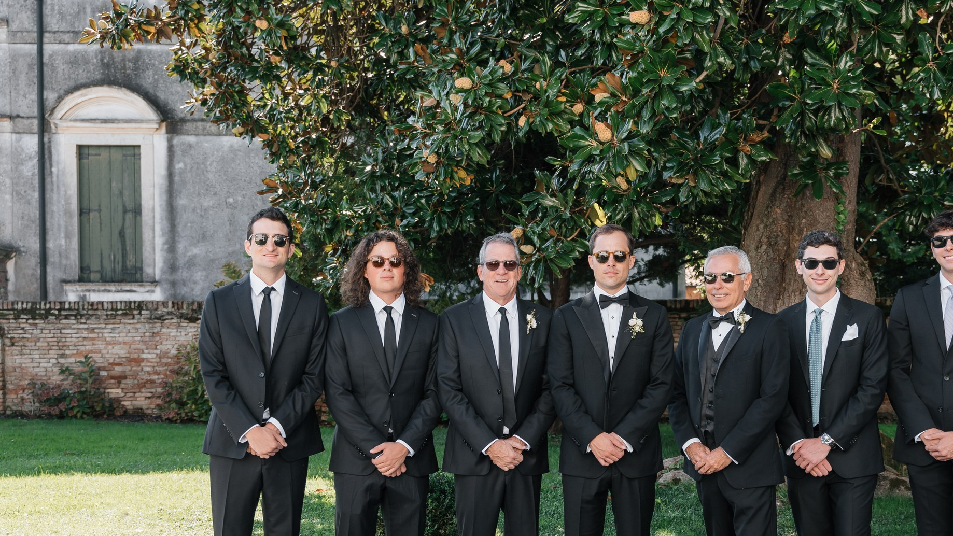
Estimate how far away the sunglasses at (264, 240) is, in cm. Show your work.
Edges: (248, 238), (291, 241)
True size ≈ 16.5 cm
Size in the image = √((291 − 248)² + (241 − 238)²) = 43 px
Focal length ≈ 1180 px
Depth = focal length × true size / size in the image = 1180 × 16.5 / 43 = 452.8 cm
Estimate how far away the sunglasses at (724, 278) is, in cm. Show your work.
Edges: (701, 276), (744, 275)
True size ≈ 17.1 cm
Size in the image = √((744 − 701)² + (276 − 275)²) = 43 px
Depth = focal length × true size / size in the image = 1180 × 17.1 / 43 = 469.3 cm
